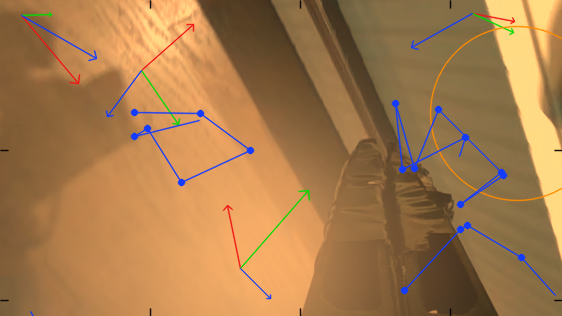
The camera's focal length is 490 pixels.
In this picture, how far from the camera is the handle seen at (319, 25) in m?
0.352 metres

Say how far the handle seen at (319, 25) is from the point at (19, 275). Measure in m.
0.454 metres

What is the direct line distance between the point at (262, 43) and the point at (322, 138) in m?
0.146 metres

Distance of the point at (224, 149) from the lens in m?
0.617 metres

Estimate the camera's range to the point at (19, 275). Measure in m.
0.577 metres

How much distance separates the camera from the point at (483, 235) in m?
0.332 metres

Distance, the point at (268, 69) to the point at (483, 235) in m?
0.360 metres

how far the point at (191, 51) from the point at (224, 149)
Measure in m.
0.121 metres

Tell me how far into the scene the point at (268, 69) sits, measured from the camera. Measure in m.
0.611 metres

